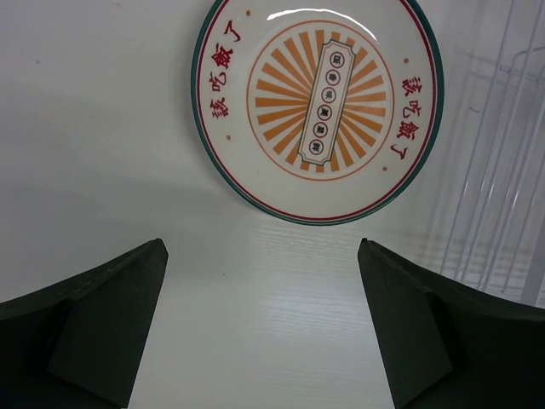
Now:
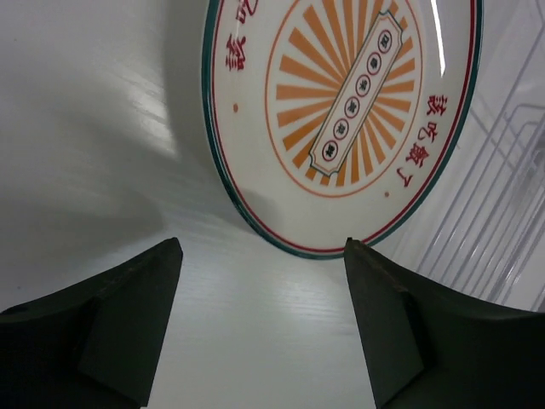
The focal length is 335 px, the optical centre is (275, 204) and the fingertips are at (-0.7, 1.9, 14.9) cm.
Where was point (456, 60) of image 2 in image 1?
[415, 46]
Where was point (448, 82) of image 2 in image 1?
[415, 65]
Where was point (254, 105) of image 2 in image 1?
[243, 132]
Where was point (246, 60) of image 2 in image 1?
[229, 109]
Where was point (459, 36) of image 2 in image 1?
[408, 29]
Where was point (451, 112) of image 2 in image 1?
[428, 87]
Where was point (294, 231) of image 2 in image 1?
[300, 209]
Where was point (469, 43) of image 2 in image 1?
[419, 31]
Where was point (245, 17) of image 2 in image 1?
[219, 87]
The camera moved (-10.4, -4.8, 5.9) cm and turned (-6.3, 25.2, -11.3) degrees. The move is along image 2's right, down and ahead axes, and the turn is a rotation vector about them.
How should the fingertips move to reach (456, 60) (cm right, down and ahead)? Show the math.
Match in image 1: (415, 46)
Lens distortion: small
Without the rotation = (415, 46) rotated by (6.3, -25.2, 11.3) degrees = (294, 32)
Disparity in x = 294 − 456 = -162 px
Pixels from centre = 294 − 275 = 19 px
Depth = (focal length × move right − pixels from centre × move ahead) / disparity = (335 × (-10.4) − 19 × 5.9) / (-162) = (-3484 − 112.1) / (-162) = -3596.1 / (-162) = 22.2 cm
Right of the camera ≈ 12.1 cm
Down from the camera ≈ -9.7 cm
Offset = (right, down, depth) − fingertips = (12.1, -9.7, 22.2) − (-0.7, 1.9, 14.9) = (12.8, -11.6, 7.3) cm
Between the fingers? no
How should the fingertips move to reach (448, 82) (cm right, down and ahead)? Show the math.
Match in image 1: (415, 65)
Lens distortion: small
Without the rotation = (415, 65) rotated by (6.3, -25.2, 11.3) degrees = (290, 50)
Disparity in x = 290 − 448 = -158 px
Pixels from centre = 290 − 275 = 15 px
Depth = (focal length × move right − pixels from centre × move ahead) / disparity = (335 × (-10.4) − 15 × 5.9) / (-158) = (-3484 − 88.5) / (-158) = -3572.5 / (-158) = 22.6 cm
Right of the camera ≈ 11.8 cm
Down from the camera ≈ -8.4 cm
Offset = (right, down, depth) − fingertips = (11.8, -8.4, 22.6) − (-0.7, 1.9, 14.9) = (12.5, -10.3, 7.7) cm
Between the fingers? no
